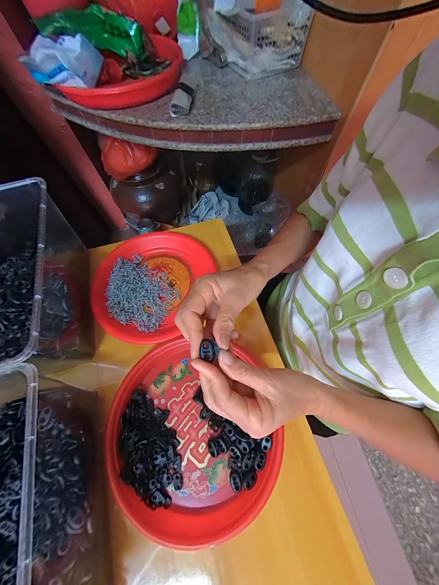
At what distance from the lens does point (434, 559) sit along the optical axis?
58.4 centimetres

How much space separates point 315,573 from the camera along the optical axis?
25.5cm

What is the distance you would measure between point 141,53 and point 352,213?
28.06 inches

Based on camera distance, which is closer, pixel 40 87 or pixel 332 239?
pixel 332 239

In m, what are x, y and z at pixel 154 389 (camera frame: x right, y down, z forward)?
(-0.104, 0.156, 0.317)

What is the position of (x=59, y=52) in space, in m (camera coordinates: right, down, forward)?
(-0.324, -0.485, 0.400)

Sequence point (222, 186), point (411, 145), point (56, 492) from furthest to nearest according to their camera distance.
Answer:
point (222, 186) → point (56, 492) → point (411, 145)

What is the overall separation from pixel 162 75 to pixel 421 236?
0.667m

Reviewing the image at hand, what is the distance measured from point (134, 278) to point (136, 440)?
264 mm

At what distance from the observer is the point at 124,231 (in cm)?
111.4

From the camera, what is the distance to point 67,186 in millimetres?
839

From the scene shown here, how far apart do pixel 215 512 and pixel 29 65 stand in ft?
2.966

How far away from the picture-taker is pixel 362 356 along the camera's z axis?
0.655ft

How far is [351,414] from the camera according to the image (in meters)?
0.209

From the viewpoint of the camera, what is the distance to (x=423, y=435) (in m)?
0.221

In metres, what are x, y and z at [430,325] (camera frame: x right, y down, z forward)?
(0.153, 0.024, 0.144)

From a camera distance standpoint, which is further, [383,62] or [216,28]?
[216,28]

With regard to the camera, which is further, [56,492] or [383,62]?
[383,62]

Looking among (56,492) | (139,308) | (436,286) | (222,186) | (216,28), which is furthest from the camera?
(222,186)

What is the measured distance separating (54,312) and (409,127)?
1.517 ft

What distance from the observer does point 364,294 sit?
0.654 feet

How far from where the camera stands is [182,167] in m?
0.921

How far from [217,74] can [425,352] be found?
2.796ft
